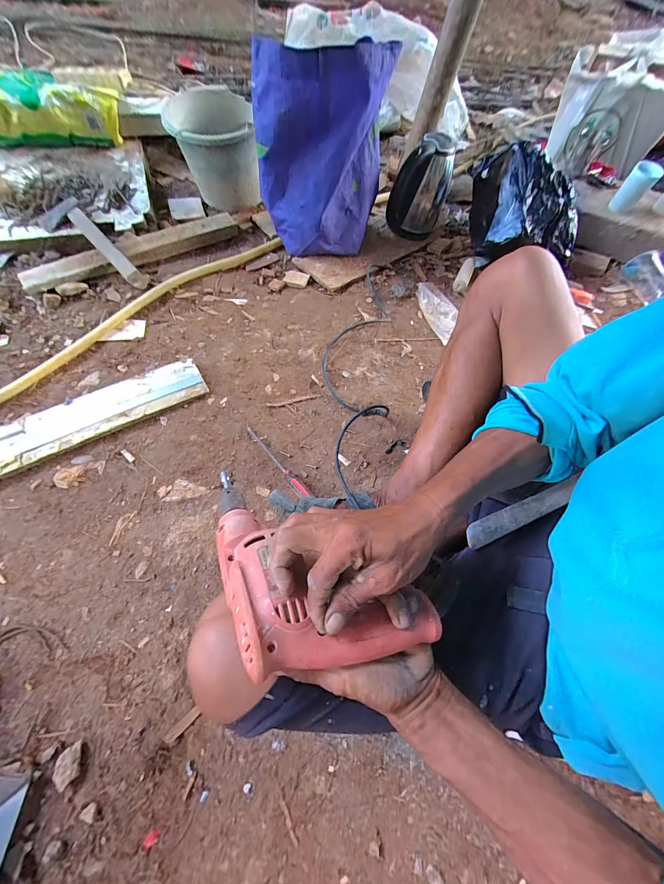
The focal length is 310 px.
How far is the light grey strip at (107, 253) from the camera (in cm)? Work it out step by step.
Edge pixels: (70, 211), (145, 288)
True size ≈ 26.4 cm
Size in the image = √((145 - 70)² + (288 - 211)²) = 107 px
Distance from the camera = focal length · true size / size in the image = 310 · 26.4 / 107 = 76.5 cm
